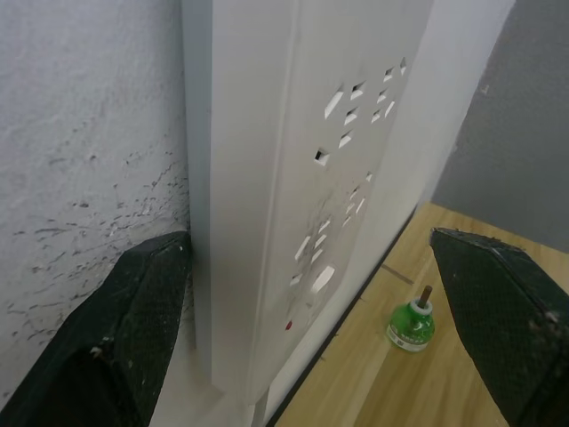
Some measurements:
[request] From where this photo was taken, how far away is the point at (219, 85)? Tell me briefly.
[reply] Close to 7.2 centimeters.
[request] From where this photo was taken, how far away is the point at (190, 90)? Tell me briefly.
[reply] Close to 7.9 centimeters.
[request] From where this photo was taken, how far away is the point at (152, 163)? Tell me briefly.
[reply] Close to 8.9 centimeters.
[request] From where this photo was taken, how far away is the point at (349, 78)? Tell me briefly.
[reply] Close to 9.2 centimeters.
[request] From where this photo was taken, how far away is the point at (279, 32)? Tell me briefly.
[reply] Close to 6.6 centimeters.
